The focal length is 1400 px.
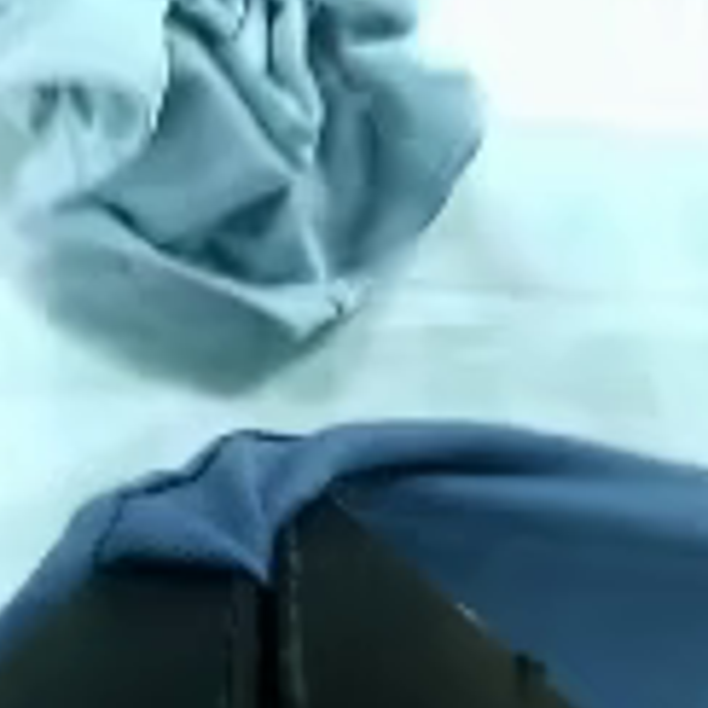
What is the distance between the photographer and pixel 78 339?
53.0 cm

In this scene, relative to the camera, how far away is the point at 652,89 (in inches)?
27.48

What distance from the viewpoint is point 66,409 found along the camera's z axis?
0.52 metres

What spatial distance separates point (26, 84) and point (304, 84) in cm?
11.2

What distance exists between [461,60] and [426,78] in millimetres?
101

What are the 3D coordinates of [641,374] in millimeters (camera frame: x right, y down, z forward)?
(128, 9, 630)

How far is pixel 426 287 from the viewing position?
0.60 m

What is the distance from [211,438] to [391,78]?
0.16 metres

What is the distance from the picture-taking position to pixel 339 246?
0.57 m

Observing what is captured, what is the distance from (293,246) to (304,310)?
0.03 metres

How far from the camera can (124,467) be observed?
0.52 m

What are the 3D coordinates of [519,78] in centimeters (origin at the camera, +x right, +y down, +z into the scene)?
(7.9, -13.2, 66.7)

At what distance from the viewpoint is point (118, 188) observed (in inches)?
20.33

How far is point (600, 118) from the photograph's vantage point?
0.68 meters

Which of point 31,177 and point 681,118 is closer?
point 31,177

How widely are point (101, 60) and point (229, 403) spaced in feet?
0.48

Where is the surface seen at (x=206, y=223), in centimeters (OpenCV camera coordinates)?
(-5.7, -5.0, 53.1)

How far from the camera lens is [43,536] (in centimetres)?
49.5

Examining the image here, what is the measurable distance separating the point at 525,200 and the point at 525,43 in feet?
0.29
